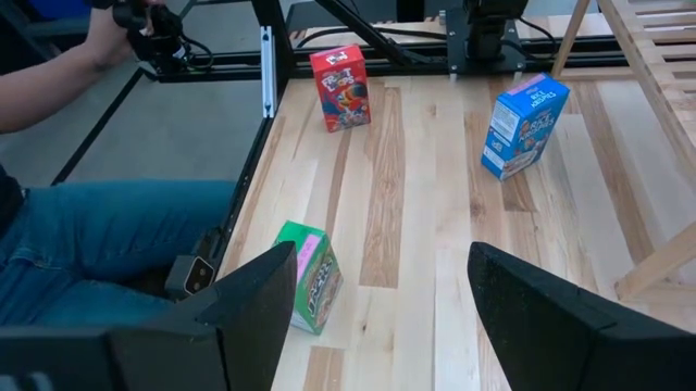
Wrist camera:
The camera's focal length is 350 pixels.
What three-part shift, in the hand's frame, reaches the green box at (320, 278)?
Roughly 1.6 in left, 5.6 in down and 8.1 in forward.
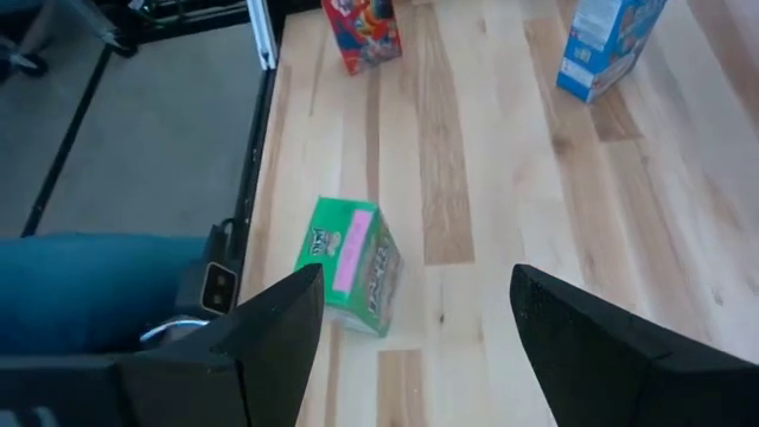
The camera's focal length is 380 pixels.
What three-part shift, in the hand's frame, reaches the red cereal box at (362, 18)?
Roughly 1.3 in left, 4.5 in up and 15.3 in forward.
